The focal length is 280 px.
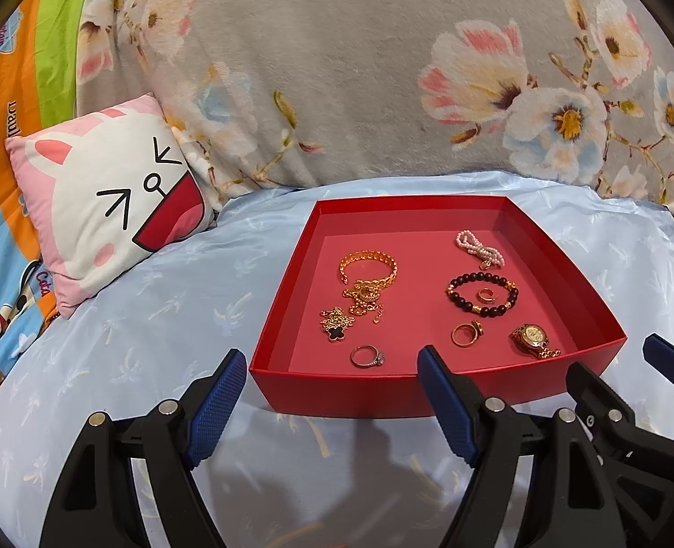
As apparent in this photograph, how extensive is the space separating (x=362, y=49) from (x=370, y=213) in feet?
0.839

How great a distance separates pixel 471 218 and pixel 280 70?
0.359 metres

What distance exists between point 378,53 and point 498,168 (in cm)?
27.0

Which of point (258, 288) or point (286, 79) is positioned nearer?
point (258, 288)

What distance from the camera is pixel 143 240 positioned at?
36.5 centimetres

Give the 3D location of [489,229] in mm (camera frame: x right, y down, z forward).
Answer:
(198, -58, 316)

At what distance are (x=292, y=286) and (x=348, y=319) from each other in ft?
0.175

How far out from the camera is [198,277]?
12.11 inches

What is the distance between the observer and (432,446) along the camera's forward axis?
128 mm

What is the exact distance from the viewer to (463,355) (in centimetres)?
17.9

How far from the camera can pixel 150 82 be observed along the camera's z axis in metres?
0.392

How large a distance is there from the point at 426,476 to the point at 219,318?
216 millimetres

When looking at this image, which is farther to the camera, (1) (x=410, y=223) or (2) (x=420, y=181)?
(2) (x=420, y=181)

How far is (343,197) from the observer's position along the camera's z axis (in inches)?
16.73

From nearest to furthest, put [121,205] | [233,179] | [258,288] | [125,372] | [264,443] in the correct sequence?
1. [264,443]
2. [125,372]
3. [258,288]
4. [121,205]
5. [233,179]

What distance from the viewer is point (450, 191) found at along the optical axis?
0.386m

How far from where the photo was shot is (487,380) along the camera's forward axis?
0.118 metres

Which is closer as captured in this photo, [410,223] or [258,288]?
[258,288]

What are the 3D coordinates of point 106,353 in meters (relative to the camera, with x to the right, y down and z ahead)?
(-0.241, 0.083, 0.204)

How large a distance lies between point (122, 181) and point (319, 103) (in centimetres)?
34.2

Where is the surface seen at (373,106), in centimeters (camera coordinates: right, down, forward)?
(5.8, -25.9, 36.6)

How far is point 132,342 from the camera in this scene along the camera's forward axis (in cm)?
21.9

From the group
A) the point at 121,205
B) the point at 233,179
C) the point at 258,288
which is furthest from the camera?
the point at 233,179
